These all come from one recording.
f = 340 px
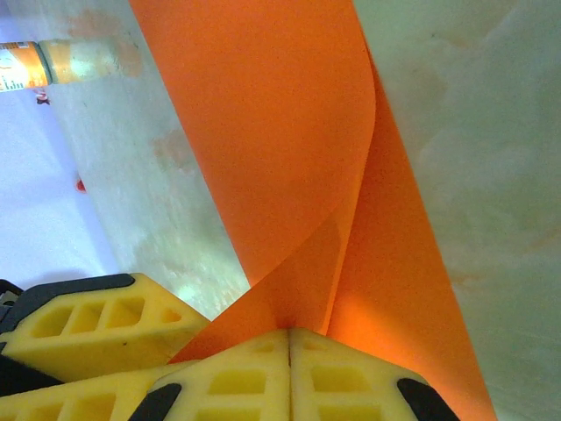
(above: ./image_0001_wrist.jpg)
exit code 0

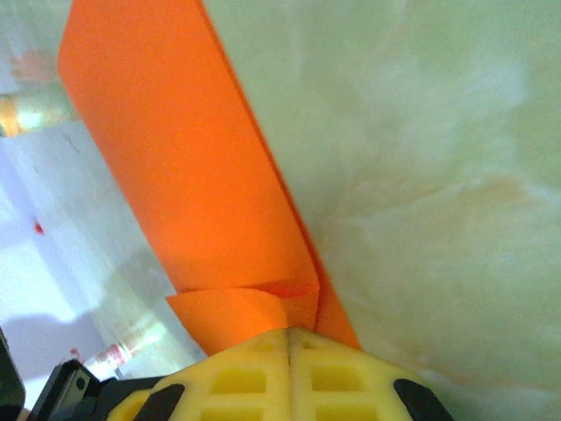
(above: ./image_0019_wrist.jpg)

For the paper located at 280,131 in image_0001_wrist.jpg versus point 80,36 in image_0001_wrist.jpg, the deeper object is point 80,36 in image_0001_wrist.jpg.
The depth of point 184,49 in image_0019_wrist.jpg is eight centimetres.
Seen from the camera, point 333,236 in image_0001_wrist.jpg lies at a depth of ten centimetres.
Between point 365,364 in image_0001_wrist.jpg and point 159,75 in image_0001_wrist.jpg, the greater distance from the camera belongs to point 159,75 in image_0001_wrist.jpg.
